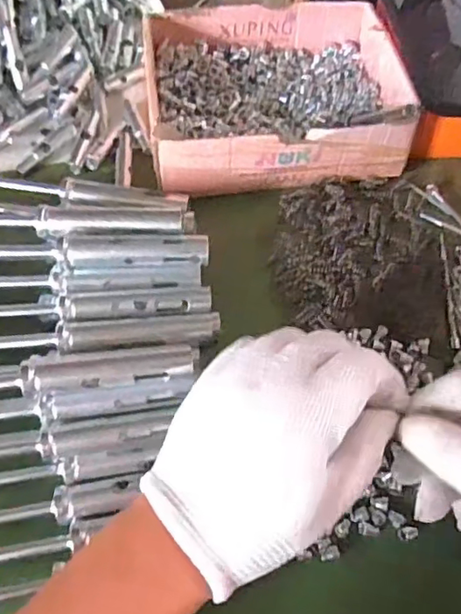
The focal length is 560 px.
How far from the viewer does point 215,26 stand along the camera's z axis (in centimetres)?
43.6

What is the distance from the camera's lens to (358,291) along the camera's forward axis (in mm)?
365

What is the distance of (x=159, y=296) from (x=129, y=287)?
0.063 feet

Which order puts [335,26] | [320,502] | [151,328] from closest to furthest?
1. [320,502]
2. [151,328]
3. [335,26]

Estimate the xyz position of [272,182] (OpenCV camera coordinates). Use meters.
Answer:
(0.029, -0.086, 0.396)

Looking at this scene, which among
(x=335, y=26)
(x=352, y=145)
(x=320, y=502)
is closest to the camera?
(x=320, y=502)

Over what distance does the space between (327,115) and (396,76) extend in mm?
53

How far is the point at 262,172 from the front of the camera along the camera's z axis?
15.20 inches

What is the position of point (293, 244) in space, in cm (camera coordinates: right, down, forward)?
(4.1, -4.1, 37.3)

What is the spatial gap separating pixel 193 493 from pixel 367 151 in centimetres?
26.2

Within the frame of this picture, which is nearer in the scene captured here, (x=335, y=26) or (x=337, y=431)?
(x=337, y=431)

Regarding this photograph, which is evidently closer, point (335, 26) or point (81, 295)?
point (81, 295)

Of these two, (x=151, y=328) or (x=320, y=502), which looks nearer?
(x=320, y=502)

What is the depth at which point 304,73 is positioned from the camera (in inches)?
17.62

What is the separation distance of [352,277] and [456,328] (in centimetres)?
7.2

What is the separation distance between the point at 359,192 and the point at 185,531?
0.27m

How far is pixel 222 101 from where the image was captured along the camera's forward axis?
1.396 feet

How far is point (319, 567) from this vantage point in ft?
0.94

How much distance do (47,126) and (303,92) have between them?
19.4cm

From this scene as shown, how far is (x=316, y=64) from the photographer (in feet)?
1.49

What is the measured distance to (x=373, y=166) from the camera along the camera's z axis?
399mm

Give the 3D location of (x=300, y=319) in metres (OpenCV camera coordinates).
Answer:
(0.044, 0.008, 0.353)

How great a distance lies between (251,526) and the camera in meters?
0.22
